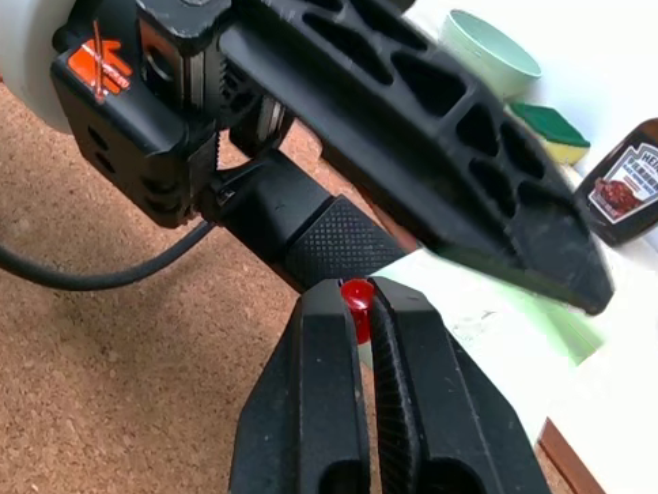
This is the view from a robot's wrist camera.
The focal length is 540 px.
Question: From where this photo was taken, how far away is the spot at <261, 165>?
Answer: The spot at <261, 165> sits about 0.147 m away.

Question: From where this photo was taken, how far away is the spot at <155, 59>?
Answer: The spot at <155, 59> sits about 0.092 m away.

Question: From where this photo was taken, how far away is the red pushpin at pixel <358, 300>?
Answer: The red pushpin at pixel <358, 300> sits about 0.088 m away.

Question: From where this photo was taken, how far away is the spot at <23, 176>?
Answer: The spot at <23, 176> sits about 0.220 m away.

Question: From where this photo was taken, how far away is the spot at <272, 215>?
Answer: The spot at <272, 215> sits about 0.142 m away.

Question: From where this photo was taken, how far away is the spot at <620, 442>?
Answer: The spot at <620, 442> sits about 0.312 m away.

